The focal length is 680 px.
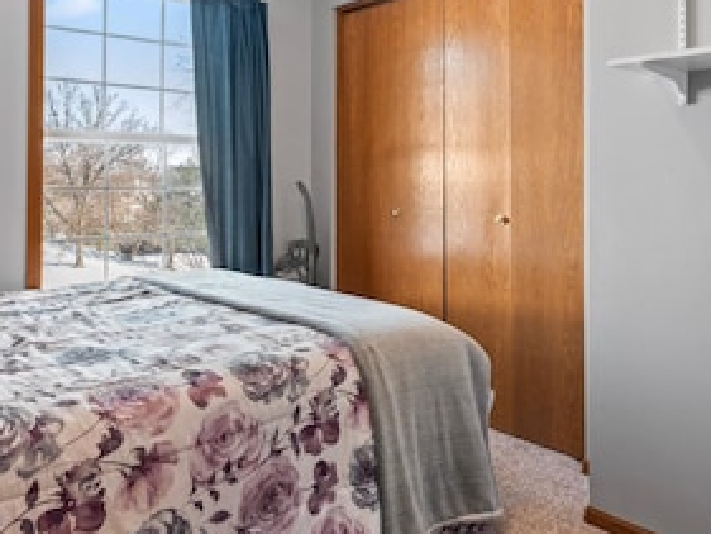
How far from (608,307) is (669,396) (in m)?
0.31

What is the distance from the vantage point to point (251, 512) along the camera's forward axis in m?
1.73

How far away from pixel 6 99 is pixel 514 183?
7.33 ft

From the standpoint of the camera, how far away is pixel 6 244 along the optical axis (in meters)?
2.96

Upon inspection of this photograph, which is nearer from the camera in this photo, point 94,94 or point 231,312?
point 231,312

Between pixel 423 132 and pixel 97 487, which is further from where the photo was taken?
pixel 423 132

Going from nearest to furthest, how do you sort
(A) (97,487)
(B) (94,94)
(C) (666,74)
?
(A) (97,487) → (C) (666,74) → (B) (94,94)

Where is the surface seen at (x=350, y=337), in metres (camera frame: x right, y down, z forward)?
(-0.01, 0.19, 1.99)

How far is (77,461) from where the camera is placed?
4.77 ft

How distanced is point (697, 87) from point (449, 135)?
1.46m

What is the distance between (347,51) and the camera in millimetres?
3734

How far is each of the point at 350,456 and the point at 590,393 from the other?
89cm

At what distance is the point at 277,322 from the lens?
7.15 feet

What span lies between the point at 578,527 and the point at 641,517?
0.68ft

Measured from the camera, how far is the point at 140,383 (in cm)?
163

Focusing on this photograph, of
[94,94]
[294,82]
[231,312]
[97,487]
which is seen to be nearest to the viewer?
[97,487]

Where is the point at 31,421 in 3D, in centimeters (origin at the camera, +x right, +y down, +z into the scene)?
(-65, 30, 144)

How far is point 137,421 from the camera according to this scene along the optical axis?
60.8 inches

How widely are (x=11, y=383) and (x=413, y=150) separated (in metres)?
2.29

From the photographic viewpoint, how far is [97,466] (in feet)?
4.86

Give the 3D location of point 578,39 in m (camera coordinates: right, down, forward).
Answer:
(0.90, -0.93, 2.67)

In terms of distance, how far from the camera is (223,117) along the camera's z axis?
348 centimetres

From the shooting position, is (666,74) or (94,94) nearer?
(666,74)
